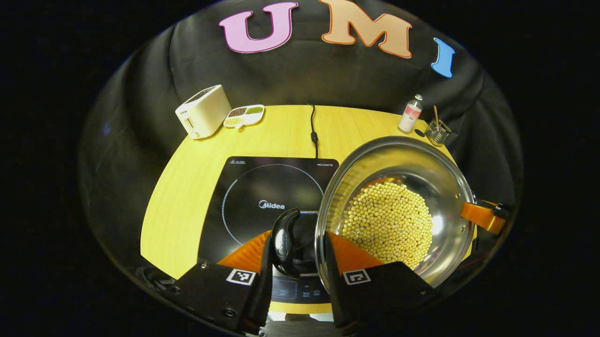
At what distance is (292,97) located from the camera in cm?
55.0

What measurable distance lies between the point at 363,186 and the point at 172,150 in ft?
2.70

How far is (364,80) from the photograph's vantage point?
455 mm

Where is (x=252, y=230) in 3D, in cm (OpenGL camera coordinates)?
(-8.1, -11.4, -23.0)

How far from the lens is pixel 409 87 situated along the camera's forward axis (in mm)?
433

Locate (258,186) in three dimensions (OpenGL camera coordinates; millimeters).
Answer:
(-81, -35, -284)

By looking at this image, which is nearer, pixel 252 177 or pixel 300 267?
pixel 300 267

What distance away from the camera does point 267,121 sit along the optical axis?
0.51 metres

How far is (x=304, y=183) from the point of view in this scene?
0.29 m

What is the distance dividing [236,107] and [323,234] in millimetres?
668

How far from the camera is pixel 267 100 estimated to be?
0.56 metres

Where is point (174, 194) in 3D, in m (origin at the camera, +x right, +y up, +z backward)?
(-0.359, -0.077, -0.313)

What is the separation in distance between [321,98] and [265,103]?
0.778 ft

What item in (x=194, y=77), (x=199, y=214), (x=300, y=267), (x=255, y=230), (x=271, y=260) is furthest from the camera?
(x=194, y=77)

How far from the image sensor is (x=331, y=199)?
14.6 centimetres

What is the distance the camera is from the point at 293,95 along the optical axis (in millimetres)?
540

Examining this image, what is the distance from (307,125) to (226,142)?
279 millimetres

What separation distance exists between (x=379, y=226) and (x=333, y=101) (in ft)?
1.88

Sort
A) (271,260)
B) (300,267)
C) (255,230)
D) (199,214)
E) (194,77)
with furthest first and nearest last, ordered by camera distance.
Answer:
(194,77), (199,214), (255,230), (300,267), (271,260)

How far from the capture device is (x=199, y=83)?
43.3 cm

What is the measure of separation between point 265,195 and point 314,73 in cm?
51.3

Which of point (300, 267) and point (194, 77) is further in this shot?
point (194, 77)

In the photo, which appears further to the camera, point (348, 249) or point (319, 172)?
point (319, 172)
